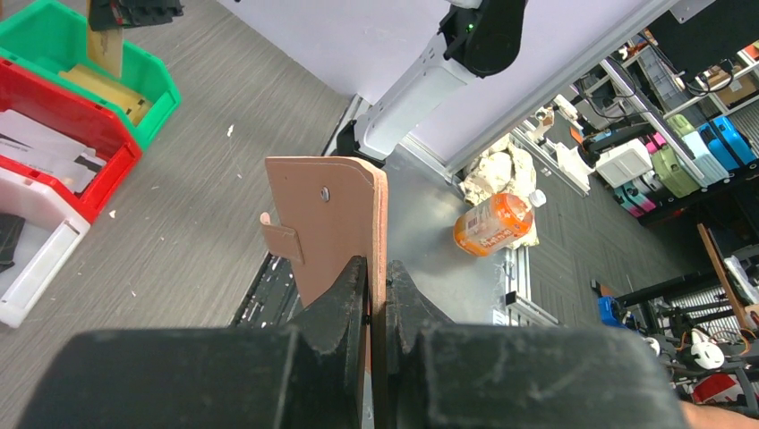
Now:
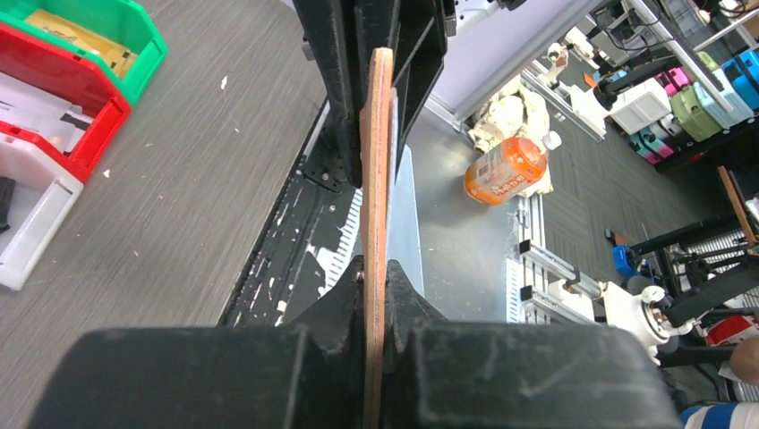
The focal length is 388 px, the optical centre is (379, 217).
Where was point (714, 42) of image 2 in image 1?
[690, 106]
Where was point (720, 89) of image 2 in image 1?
[690, 156]
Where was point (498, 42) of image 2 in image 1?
[488, 104]
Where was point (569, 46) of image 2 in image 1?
[555, 108]
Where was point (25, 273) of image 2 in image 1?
[25, 311]
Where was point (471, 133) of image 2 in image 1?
[461, 185]
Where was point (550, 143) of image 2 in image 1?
[535, 201]
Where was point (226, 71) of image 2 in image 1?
[233, 120]
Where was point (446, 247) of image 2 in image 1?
[434, 296]
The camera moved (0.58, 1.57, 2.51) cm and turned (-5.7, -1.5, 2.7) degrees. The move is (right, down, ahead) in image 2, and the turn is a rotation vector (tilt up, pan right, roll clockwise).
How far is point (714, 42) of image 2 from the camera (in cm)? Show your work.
Same point in image 1: (690, 106)
Lens distortion: small
Corrected for the turn = (690, 106) rotated by (5.7, 1.5, -2.7) degrees = (712, 44)
Disparity in x = 712 − 714 = -2 px, too small to triangulate
Estimated depth ≈ 381.7 cm
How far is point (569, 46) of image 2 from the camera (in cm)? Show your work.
Same point in image 1: (555, 108)
Lens distortion: small
Corrected for the turn = (555, 108) rotated by (5.7, 1.5, -2.7) degrees = (567, 54)
Disparity in y = 54 − 46 = 8 px, too small to triangulate
Estimated depth ≈ 119.8 cm
